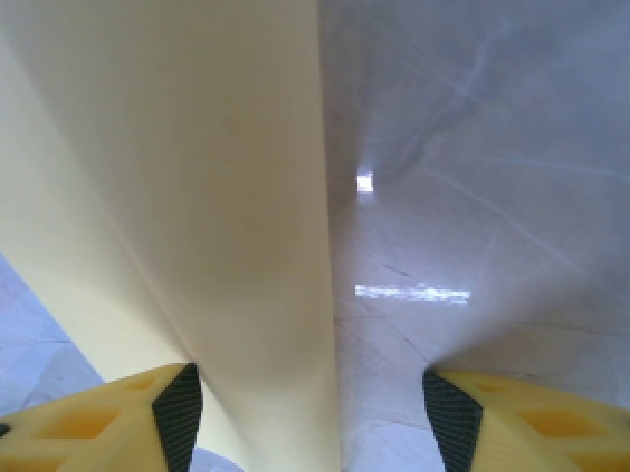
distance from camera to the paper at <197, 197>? 2.7 inches or so.
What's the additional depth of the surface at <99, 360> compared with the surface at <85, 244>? Around 1.7 inches deeper.
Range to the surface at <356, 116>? Approximately 2.0 inches.
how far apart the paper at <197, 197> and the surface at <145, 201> Roughly 0.5 inches in a straight line.
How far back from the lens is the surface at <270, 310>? Maybe 3.3 inches.
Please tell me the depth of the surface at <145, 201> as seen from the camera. The surface at <145, 201> sits about 2.8 inches away.
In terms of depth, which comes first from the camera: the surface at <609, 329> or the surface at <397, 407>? It's the surface at <609, 329>.
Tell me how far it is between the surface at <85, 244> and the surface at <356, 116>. Just about 2.7 inches.
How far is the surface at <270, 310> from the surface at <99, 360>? That's roughly 3.2 inches.
